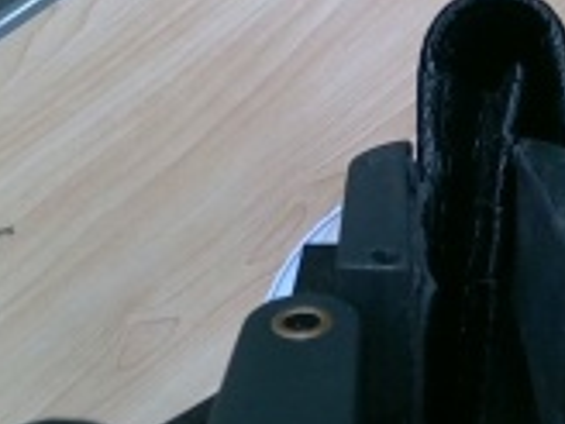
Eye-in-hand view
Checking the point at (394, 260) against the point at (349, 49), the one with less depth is the point at (394, 260).
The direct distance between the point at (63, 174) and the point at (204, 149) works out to 67 mm.
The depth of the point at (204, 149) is 362 mm.
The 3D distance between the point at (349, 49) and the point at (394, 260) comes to 306 mm.
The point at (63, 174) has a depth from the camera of 369 mm.
